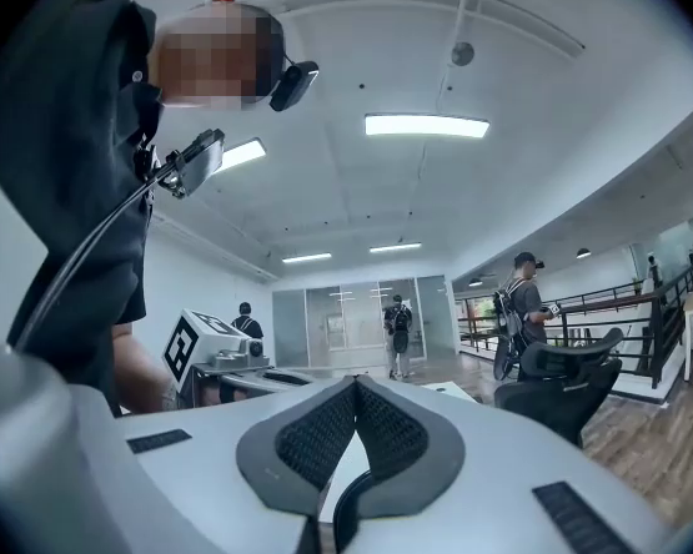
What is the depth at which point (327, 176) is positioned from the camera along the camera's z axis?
2946mm

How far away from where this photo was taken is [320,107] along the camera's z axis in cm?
180.5

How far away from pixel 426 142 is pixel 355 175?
4.024 ft

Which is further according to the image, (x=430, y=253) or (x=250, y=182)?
(x=430, y=253)

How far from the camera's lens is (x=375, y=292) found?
4749 mm

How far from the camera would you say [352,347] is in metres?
4.555

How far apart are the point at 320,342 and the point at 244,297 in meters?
2.243

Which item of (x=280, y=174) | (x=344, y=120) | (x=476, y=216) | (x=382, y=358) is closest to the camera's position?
(x=344, y=120)

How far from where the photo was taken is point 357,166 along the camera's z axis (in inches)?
108.71

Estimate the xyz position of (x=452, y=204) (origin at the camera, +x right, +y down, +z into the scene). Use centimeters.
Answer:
(225.6, -157.8, 355.4)

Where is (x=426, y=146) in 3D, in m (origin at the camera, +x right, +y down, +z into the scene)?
(1.149, -1.920, 2.308)

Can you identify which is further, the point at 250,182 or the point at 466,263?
the point at 466,263

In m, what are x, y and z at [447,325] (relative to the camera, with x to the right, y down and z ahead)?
(2.501, 1.192, 4.229)

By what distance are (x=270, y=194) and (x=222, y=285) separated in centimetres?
226.2

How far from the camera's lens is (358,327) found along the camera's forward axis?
4649 millimetres

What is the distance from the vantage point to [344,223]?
4.342m

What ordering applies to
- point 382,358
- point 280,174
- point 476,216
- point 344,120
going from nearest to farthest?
point 344,120 < point 280,174 < point 476,216 < point 382,358

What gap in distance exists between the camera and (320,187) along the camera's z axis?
3.180 metres

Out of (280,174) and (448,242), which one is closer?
(280,174)

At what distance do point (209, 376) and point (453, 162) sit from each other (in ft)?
11.757

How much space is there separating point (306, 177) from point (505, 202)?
341.6 centimetres

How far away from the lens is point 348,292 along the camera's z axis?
4.890 meters

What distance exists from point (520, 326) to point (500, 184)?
2.697 meters
